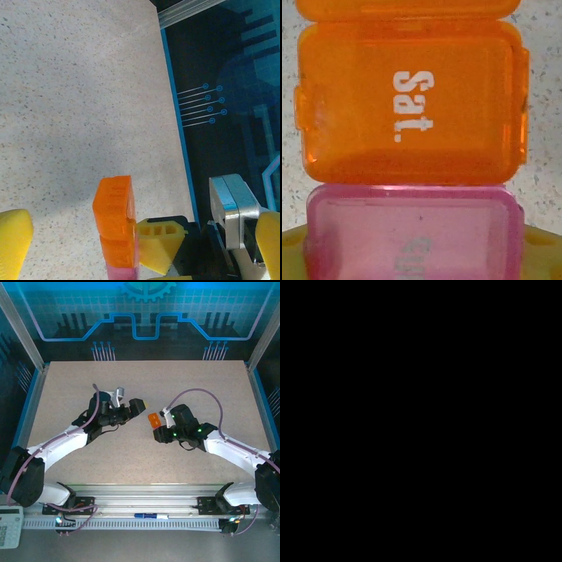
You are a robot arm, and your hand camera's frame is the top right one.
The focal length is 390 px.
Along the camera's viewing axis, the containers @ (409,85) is 6.6 centimeters out.
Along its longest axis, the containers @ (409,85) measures 4.0 centimeters.
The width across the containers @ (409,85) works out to 2.7 centimeters.
